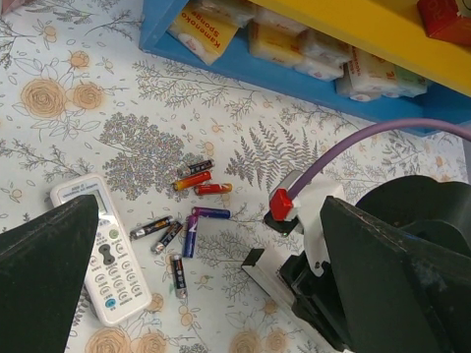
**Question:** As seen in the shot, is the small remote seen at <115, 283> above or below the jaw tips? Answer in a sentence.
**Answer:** The small remote seen at <115, 283> appears below the jaw tips in the shot.

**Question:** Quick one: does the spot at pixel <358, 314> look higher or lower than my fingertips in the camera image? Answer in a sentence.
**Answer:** In the camera image, the spot at pixel <358, 314> appears lower than the fingertips.

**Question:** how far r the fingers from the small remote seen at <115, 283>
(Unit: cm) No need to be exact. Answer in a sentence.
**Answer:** The gap from the gripper tips to the small remote seen at <115, 283> is around 22 cm.

